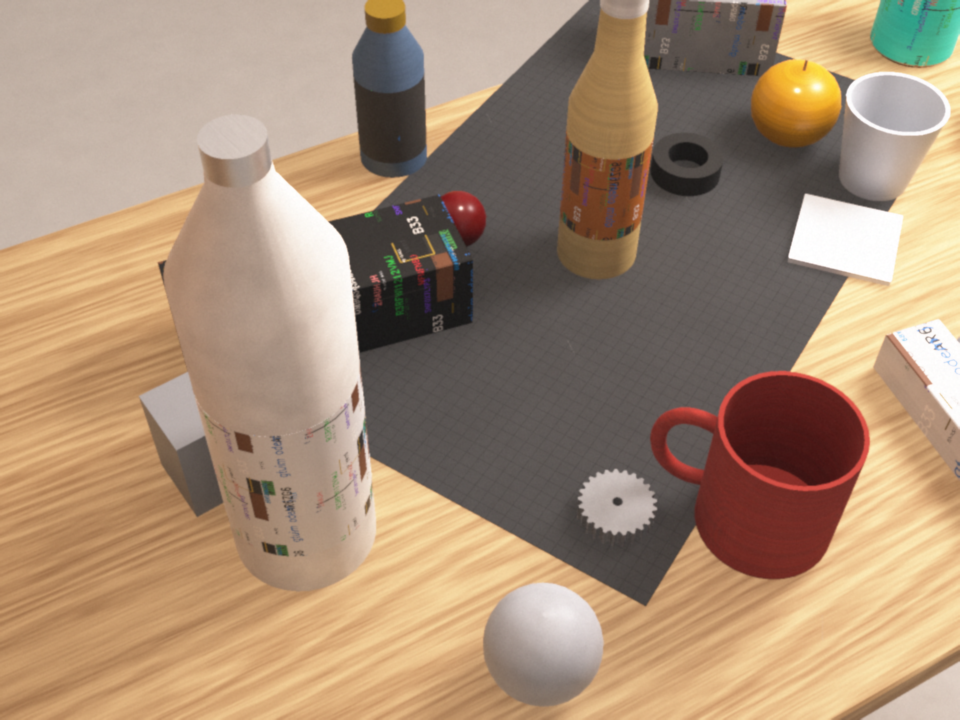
Operator: Which lies at the greater depth: the bottle seen at x=608, y=148 or the spot at pixel x=792, y=21? Reply in plain English.
Robot: The spot at pixel x=792, y=21 sits farther back.
Operator: Please compare the spot at pixel x=355, y=437 and the tile seen at x=846, y=239 and say which is nearer to the camera. Reply in plain English.
Robot: Closer: the spot at pixel x=355, y=437
Operator: Q: distance between the tile seen at x=846, y=239 and the bottle seen at x=608, y=148? Reply in plain English.
Robot: Close to 23 centimeters.
Operator: The mug seen at x=782, y=448 or the spot at pixel x=472, y=213: which one is nearer the camera? Reply in plain English.
Robot: It looks like the mug seen at x=782, y=448 is nearer.
Operator: What's the range from the camera to the spot at pixel x=807, y=475? Reply in plain English.
Robot: Approximately 77 centimeters.
Operator: Find which of the spot at pixel x=310, y=60 and the spot at pixel x=506, y=225 lies farther from the camera. Reply in plain English.
Robot: It would be the spot at pixel x=310, y=60.
